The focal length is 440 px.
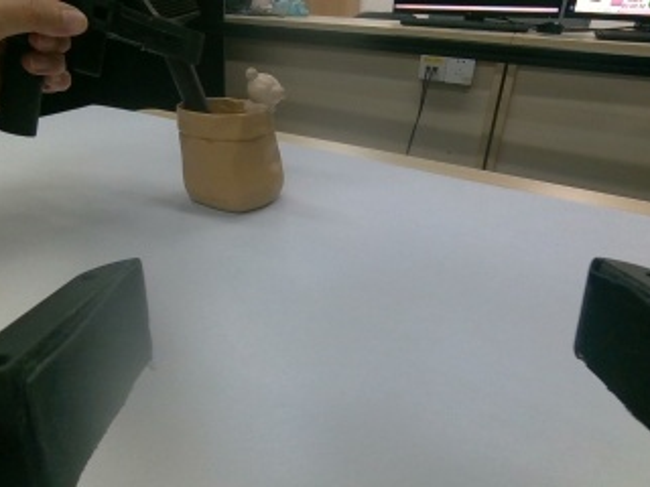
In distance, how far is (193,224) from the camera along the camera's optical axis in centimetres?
34.0

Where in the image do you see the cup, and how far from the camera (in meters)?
(230, 155), 0.335 meters

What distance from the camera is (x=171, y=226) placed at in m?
0.337

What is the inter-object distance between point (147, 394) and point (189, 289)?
81mm

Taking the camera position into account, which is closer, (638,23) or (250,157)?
(250,157)

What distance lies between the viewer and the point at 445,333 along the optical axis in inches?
9.40

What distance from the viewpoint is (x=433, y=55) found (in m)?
1.386

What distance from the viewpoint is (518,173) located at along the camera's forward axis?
1.475m

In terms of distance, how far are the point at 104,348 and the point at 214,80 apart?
162.9cm

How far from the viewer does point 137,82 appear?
1.261 metres

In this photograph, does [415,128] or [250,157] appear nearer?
[250,157]

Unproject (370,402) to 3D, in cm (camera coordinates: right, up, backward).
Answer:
(2.0, -7.1, -19.7)

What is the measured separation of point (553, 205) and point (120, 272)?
395 mm

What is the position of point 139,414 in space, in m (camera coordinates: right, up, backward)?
(-0.080, -0.073, -0.187)

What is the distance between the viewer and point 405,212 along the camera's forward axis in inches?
14.59

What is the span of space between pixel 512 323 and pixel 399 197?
0.577 feet

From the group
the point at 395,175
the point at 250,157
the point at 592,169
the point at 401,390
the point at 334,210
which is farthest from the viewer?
the point at 592,169

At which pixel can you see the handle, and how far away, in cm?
(187, 84), 34.6 cm

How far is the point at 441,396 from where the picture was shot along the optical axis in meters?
0.201
